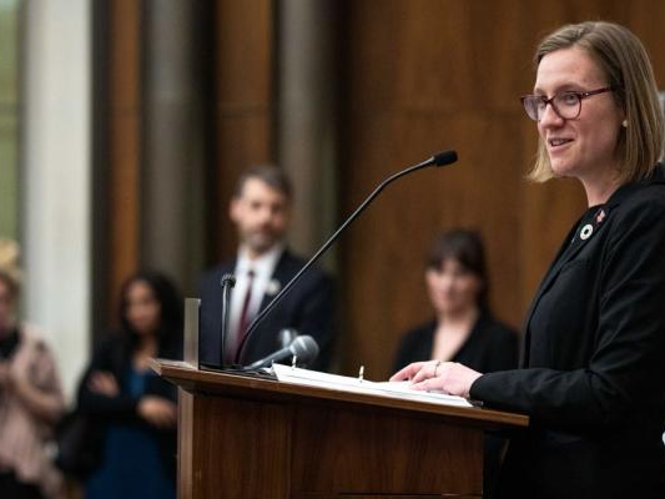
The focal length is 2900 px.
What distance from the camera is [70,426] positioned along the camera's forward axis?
1211 cm

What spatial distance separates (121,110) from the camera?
14277 millimetres

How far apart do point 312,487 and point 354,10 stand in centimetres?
984

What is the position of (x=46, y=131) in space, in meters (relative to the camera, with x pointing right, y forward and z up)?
(-1.43, 14.53, 0.59)

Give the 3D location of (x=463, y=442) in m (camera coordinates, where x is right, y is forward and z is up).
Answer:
(0.22, 4.79, -0.32)

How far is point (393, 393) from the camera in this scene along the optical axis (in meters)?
4.69

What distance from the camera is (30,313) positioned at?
14438mm

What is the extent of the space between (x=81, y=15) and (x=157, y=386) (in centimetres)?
330

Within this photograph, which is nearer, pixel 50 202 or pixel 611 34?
pixel 611 34

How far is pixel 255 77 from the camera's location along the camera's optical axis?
46.5 ft

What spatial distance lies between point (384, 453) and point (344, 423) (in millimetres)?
83

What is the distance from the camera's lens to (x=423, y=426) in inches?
189

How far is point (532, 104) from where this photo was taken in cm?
538

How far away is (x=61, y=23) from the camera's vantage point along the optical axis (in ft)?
47.8

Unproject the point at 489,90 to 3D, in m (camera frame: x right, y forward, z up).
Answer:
(0.78, 14.41, 0.79)

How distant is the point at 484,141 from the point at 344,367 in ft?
4.48

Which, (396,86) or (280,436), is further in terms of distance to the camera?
(396,86)

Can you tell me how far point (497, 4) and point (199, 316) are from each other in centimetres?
965

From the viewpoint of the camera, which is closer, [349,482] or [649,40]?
[349,482]

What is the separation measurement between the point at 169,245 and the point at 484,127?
5.89 feet

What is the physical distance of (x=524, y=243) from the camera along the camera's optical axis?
14.3m
